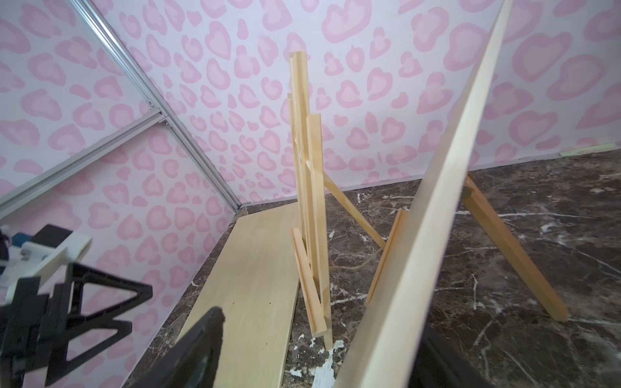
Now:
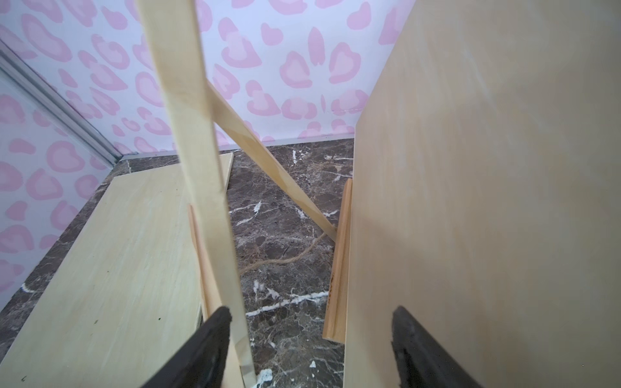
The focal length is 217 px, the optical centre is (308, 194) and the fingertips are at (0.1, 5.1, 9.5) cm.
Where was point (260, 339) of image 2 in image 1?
[335, 320]
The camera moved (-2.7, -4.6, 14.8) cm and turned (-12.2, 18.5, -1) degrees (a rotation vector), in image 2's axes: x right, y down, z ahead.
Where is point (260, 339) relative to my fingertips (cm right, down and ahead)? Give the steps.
Match in image 1: (335, 320)
Lens distortion: small
Without the rotation = (335, 320) rotated by (12.2, -18.5, 1) degrees = (263, 265)
Disparity in y = 265 - 339 = -74 px
Pixels from centre = 265 - 194 = 71 px
Depth = (focal length * move down - pixels from centre * move ahead) / disparity = (217 * (-4.6) - 71 * 14.8) / (-74) = (-998.2 - 1050.8) / (-74) = -2049 / (-74) = 27.7 cm
Right of the camera ≈ -6.1 cm
Down from the camera ≈ 17.1 cm
Offset = (right, down, depth) - fingertips = (-6.1, 17.1, 27.7) - (0.1, 5.1, 9.5) = (-6.2, 12.0, 18.2) cm
Between the fingers? no
